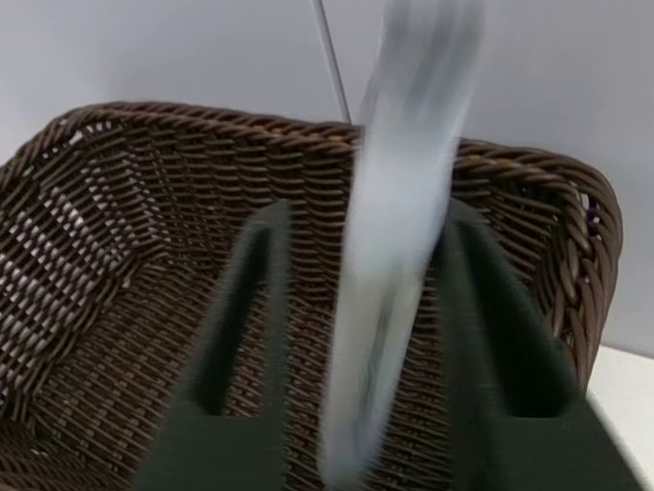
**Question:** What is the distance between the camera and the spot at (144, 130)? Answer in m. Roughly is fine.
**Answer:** 0.33 m

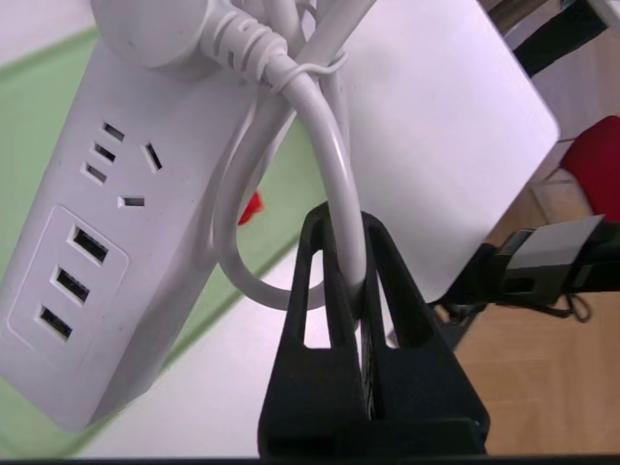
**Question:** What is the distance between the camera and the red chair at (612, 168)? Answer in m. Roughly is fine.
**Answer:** 1.19 m

